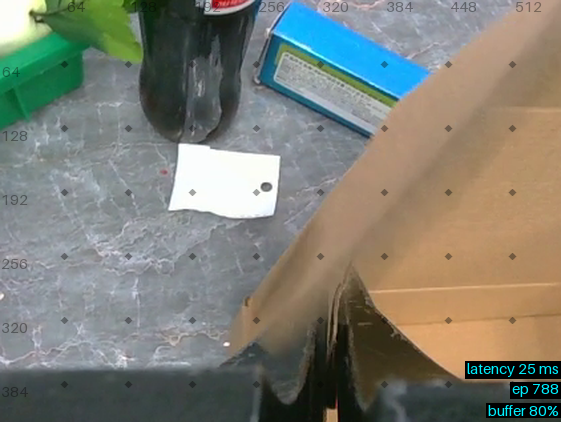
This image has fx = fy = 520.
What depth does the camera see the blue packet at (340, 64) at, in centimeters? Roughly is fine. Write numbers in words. thirty-five centimetres
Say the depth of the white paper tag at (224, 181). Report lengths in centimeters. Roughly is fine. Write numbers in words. thirty-five centimetres
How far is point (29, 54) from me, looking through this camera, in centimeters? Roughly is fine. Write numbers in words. twenty-nine centimetres
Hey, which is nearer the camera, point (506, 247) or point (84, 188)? point (506, 247)
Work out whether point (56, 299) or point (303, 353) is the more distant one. point (56, 299)
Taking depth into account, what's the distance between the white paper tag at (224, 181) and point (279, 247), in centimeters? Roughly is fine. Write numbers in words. six centimetres
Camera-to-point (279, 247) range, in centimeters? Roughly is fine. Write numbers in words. thirty-four centimetres
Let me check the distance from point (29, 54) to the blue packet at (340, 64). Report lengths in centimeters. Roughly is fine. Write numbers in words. eighteen centimetres
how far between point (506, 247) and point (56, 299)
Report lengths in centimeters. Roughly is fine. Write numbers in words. twenty-four centimetres
